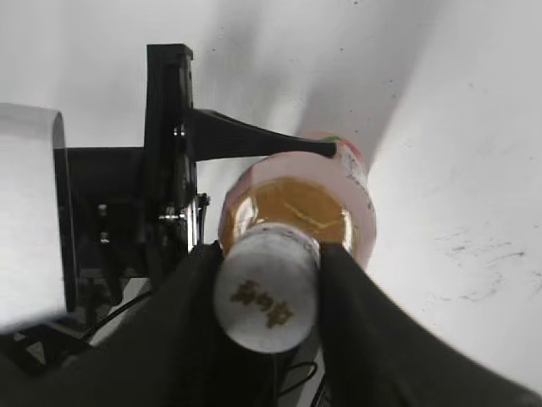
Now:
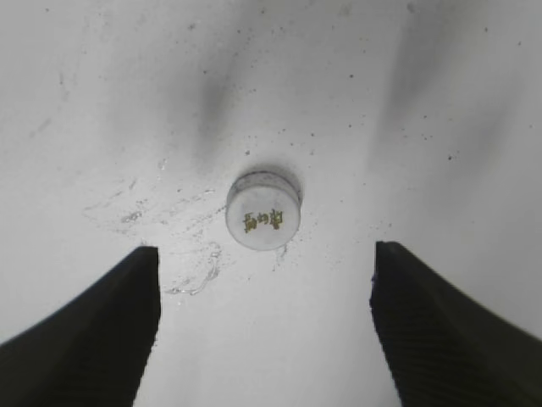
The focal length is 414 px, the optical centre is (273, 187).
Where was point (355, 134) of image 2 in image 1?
out of view
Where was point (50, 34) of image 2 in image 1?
[457, 158]
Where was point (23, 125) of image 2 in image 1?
[422, 194]
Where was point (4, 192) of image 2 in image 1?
[394, 224]
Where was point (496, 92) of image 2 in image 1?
out of view
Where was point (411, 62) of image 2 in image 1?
out of view
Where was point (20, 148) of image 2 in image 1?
[415, 205]
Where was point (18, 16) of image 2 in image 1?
[445, 148]
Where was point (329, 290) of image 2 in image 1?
out of view
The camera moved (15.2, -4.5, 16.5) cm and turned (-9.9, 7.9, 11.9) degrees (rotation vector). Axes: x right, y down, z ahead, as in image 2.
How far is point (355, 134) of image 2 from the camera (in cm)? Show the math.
Match in image 1: out of view, so can't triangulate
Depth: about 15.3 cm
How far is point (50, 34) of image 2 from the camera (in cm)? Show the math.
Match in image 1: (457, 158)
Lens distortion: small
With the camera's turn undone = (457, 158) rotated by (9.9, -7.9, -11.9) degrees = (381, 57)
Shift in x = 381 - 50 = 331 px
Pixels from centre = 381 - 273 = 108 px
Depth = (focal length * move right - pixels from centre * move ahead) / shift = (414 * 15.2 - 108 * 16.5) / 331 = (6292.8 - 1782) / 331 = 4510.8 / 331 = 13.6 cm
